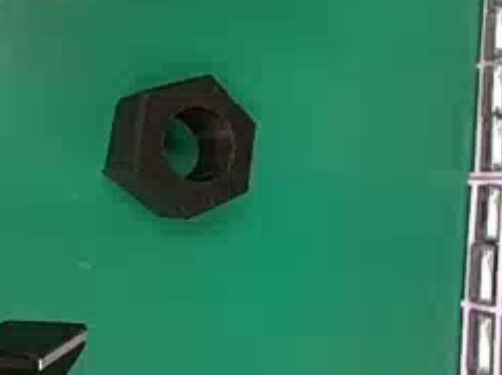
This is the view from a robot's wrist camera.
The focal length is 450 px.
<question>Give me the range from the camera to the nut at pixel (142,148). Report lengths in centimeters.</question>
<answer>26.6 centimeters</answer>
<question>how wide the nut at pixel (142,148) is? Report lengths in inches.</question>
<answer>3.8 inches</answer>
